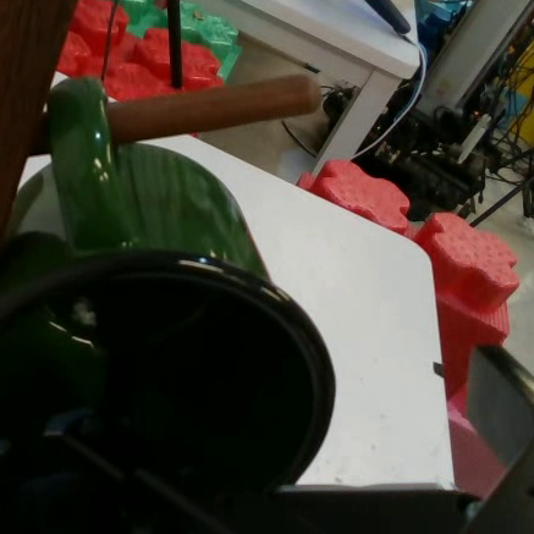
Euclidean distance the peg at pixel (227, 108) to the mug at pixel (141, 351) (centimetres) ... 11
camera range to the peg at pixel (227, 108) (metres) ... 0.16
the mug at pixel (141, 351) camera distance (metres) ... 0.24
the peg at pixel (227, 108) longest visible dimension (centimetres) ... 5
